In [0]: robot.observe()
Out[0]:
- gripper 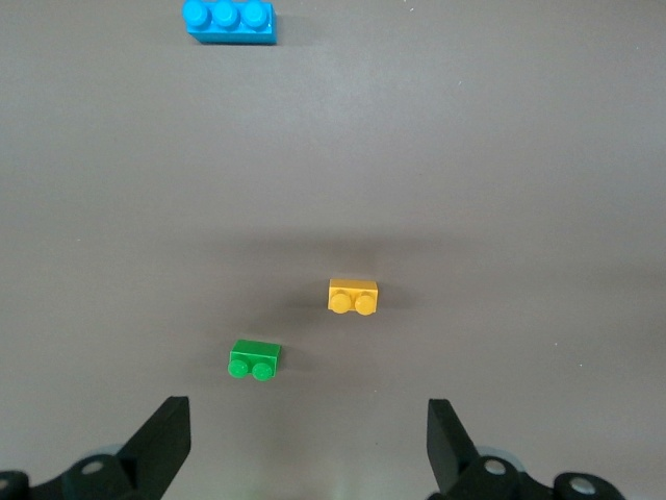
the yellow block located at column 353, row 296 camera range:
51.4 centimeters
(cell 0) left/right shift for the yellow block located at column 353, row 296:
3.1 centimeters to the right
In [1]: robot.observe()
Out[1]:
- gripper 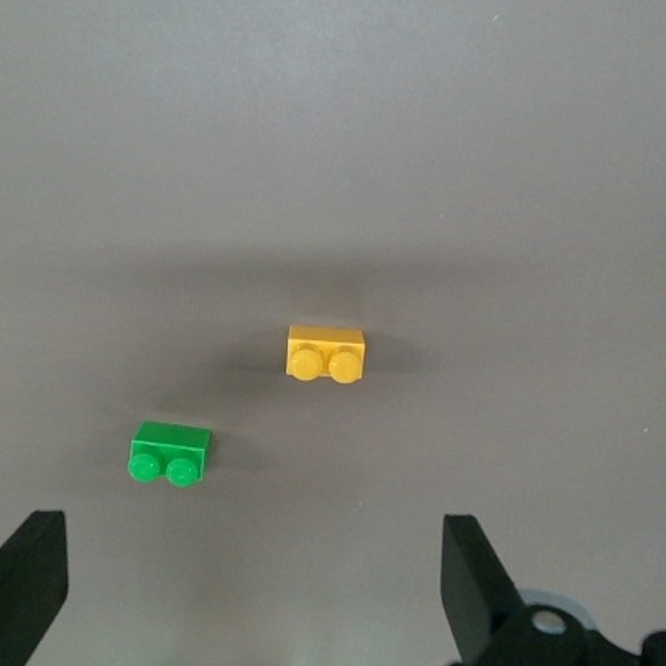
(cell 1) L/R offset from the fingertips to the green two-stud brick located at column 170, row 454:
9.8 centimeters to the left
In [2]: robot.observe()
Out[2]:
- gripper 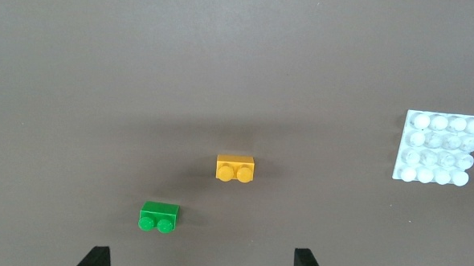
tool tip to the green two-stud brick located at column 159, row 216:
39.3 centimeters
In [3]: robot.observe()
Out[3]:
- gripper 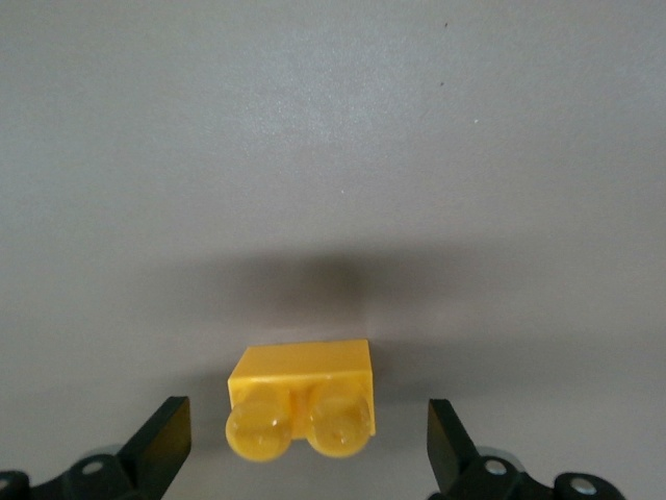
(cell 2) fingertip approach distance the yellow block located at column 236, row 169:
35.4 centimeters
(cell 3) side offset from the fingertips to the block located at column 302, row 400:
0.4 centimeters to the left
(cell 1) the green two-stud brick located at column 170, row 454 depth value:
53.7 centimeters
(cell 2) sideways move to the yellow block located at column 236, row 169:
3.2 centimeters to the right
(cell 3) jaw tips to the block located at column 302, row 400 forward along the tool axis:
0.5 centimeters
